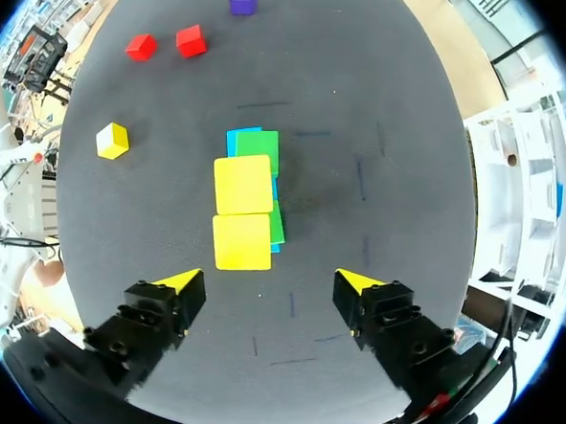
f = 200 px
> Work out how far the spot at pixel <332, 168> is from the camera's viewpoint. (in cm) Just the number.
19.3
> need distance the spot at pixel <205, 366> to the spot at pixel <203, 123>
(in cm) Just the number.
30.4
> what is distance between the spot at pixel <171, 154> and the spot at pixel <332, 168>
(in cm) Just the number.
16.7
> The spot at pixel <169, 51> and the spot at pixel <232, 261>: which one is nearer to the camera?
spot at pixel <232, 261>
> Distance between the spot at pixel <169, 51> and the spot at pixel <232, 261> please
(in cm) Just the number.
28.0
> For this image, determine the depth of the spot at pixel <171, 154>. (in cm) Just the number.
18.4
